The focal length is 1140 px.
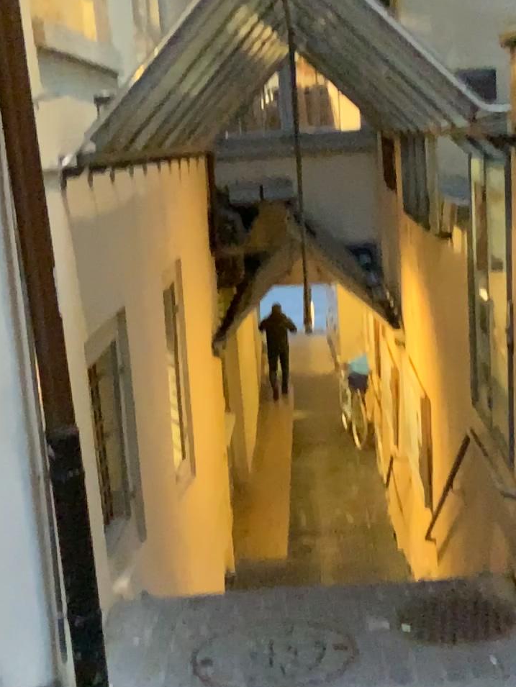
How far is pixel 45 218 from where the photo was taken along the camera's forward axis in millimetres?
3687

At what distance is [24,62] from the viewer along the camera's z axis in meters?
3.54

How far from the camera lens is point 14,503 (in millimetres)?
3576

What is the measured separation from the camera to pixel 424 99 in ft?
15.7

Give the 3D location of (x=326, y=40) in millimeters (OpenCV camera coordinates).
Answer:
(280, -1216, 4699)

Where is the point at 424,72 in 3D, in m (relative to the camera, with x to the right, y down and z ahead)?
(0.68, -1.11, 4.77)

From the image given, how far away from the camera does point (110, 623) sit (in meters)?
4.69

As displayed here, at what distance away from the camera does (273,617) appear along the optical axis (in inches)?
188

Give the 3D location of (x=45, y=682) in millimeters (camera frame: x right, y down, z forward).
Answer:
(-657, 1049, 3520)

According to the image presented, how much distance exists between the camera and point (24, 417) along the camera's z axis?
12.1ft

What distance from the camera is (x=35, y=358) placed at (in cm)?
372

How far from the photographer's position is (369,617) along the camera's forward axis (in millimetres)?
4688
